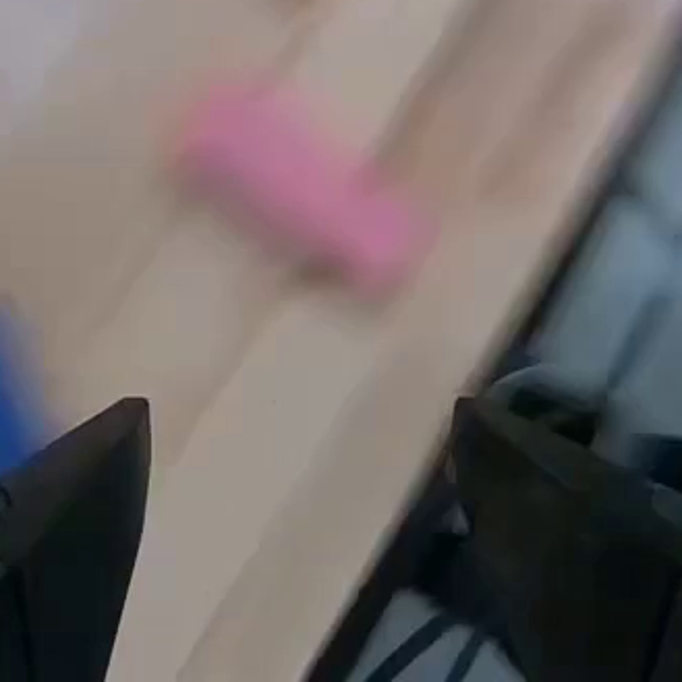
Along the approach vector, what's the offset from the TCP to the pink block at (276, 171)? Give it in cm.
9.2 cm.

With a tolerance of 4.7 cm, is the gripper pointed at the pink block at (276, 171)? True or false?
True.

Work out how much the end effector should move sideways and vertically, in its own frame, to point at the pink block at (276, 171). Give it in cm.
Left by 0.2 cm, up by 2.9 cm.

